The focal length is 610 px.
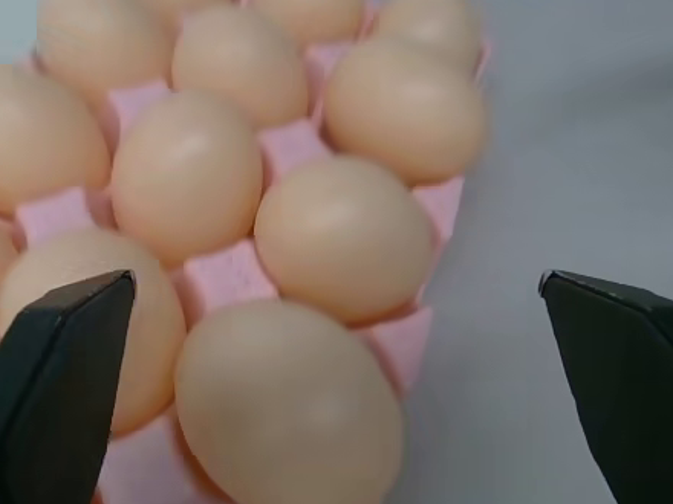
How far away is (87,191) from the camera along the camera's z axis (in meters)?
0.148

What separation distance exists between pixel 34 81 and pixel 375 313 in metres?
0.109

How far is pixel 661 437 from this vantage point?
75mm

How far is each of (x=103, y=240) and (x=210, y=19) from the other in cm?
8.2

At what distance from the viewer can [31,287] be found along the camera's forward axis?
0.115 m

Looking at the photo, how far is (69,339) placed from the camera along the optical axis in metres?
0.072

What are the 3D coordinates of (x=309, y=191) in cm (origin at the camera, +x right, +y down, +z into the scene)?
(-0.6, -1.3, 13.5)

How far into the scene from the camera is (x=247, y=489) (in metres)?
0.108

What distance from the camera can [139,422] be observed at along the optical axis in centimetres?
12.0

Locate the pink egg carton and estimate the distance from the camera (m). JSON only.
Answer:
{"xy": [54, 213], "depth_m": 0.141}

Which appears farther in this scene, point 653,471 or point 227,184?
point 227,184

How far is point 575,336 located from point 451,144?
0.084 meters

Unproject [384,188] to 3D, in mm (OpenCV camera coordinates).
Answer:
(11, -15, 145)

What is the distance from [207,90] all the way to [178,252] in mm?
50

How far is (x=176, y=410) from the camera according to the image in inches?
4.65

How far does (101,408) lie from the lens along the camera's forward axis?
0.084 metres

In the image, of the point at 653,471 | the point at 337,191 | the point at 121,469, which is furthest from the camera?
the point at 337,191

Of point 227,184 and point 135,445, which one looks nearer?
point 135,445
